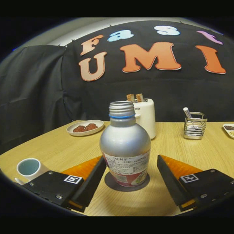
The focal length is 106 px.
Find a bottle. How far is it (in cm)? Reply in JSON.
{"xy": [125, 146], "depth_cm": 12.1}
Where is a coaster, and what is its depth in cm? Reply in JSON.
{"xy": [112, 184], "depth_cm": 19.2}
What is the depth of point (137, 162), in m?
0.132
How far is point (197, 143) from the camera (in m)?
0.311
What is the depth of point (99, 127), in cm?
53.7
